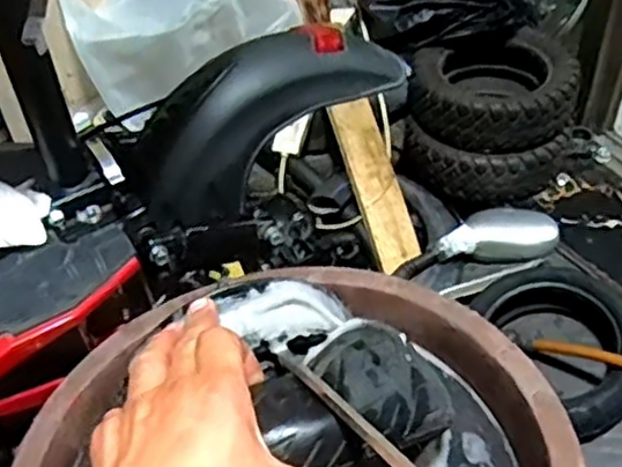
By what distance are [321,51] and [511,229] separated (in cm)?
53.4

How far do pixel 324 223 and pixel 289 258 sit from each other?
0.078 meters

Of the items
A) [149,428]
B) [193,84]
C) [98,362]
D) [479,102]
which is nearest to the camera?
[149,428]

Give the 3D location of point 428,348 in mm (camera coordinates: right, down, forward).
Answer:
(94, 92, 610)

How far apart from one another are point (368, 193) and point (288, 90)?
478mm

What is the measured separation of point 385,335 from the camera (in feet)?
1.574

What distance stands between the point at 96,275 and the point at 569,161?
2.908ft

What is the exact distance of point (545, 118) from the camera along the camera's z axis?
3.738ft

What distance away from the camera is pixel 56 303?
56.7 centimetres

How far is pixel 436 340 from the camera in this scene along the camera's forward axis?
601 mm

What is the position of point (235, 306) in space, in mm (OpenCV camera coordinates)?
(-50, 48, 504)

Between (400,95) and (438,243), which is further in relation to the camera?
(400,95)

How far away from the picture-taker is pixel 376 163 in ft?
3.837

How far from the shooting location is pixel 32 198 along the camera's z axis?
64.3 cm

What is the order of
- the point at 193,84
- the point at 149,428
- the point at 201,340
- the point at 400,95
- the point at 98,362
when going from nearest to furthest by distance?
1. the point at 149,428
2. the point at 201,340
3. the point at 98,362
4. the point at 193,84
5. the point at 400,95

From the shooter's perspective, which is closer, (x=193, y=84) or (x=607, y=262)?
(x=193, y=84)

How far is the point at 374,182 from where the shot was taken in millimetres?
1155

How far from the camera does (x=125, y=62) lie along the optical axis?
3.801ft

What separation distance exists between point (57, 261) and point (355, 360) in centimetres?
28.0

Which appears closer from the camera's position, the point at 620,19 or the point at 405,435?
the point at 405,435

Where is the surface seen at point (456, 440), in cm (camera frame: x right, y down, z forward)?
(10.8, 15.4, 56.4)

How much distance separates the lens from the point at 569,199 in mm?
1208

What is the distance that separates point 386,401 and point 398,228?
725mm
